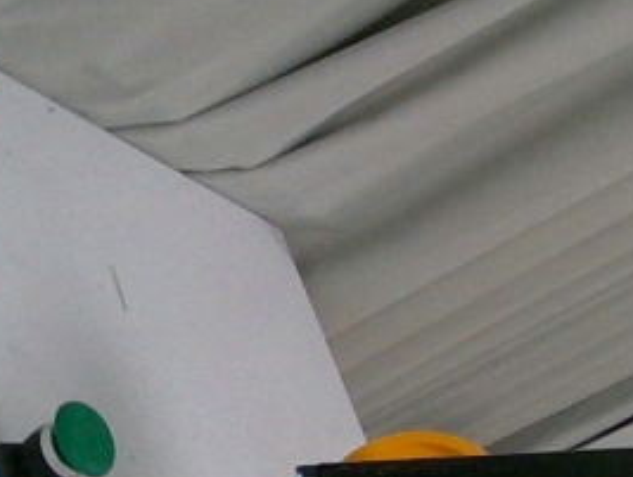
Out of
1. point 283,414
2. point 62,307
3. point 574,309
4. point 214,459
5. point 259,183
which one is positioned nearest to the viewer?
point 62,307

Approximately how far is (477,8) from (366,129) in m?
0.168

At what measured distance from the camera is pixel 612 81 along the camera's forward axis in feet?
3.034

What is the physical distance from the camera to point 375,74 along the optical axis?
78.5cm

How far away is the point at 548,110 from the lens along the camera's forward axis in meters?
0.942

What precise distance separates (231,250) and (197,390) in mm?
220

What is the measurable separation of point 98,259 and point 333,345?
52.9 cm

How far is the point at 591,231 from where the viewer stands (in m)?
1.142

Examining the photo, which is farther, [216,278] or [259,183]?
[259,183]

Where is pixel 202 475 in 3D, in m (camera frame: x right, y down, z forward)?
(-0.080, 0.167, 0.660)

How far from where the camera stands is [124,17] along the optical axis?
2.176 ft

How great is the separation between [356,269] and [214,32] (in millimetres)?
446

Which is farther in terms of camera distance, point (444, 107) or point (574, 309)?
point (574, 309)

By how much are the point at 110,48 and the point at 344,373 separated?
2.198 ft

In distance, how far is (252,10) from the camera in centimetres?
69.2

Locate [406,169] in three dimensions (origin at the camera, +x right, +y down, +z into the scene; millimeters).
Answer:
(91, -68, 955)

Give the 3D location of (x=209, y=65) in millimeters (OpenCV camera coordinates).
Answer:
(-80, -130, 738)

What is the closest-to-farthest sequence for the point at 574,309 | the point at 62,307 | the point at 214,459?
the point at 62,307 < the point at 214,459 < the point at 574,309

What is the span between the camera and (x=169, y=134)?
808mm

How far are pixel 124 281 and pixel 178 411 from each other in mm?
104

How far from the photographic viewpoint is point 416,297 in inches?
45.28

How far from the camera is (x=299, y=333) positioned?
3.189 ft

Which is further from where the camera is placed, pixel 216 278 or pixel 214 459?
pixel 216 278
